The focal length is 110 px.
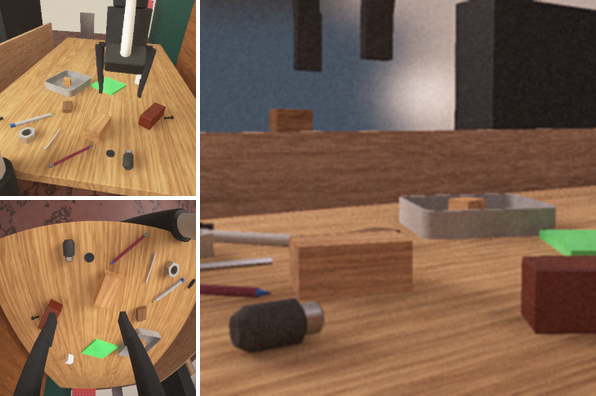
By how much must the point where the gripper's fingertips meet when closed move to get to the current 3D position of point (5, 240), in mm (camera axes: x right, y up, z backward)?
(-210, 168, -52)

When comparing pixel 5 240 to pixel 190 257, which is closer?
pixel 5 240

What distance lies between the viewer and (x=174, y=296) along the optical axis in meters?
0.320

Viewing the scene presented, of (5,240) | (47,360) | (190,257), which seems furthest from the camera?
(47,360)

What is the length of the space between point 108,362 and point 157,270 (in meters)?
0.475

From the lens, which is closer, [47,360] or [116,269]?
[116,269]

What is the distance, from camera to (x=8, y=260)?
214 millimetres

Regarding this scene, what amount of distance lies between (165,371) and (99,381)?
51.2 cm

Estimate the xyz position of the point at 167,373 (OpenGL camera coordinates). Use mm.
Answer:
(527, -548, -602)

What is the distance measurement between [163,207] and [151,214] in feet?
2.541

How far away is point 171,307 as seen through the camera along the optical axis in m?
0.343

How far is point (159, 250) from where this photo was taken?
240 millimetres

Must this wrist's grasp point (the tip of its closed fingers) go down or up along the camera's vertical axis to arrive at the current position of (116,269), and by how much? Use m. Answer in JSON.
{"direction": "up", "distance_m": 0.091}

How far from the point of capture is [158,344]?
466mm

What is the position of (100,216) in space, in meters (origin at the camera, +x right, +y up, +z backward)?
(0.035, 0.618, -0.715)

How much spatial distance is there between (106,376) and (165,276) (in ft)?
2.258

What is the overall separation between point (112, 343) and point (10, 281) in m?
0.408

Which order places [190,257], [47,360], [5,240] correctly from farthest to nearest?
[47,360], [190,257], [5,240]

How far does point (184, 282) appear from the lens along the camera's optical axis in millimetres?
294

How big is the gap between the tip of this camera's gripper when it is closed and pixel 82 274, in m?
0.151

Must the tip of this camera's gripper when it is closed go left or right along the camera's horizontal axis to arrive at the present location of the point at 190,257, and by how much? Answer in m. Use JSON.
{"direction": "right", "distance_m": 0.296}

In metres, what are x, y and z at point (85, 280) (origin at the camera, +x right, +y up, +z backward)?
(-0.031, 0.042, -0.269)

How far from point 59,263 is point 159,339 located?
0.453 metres

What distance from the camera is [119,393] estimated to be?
5.344 feet

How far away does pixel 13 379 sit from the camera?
407 millimetres

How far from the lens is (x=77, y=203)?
0.639 metres
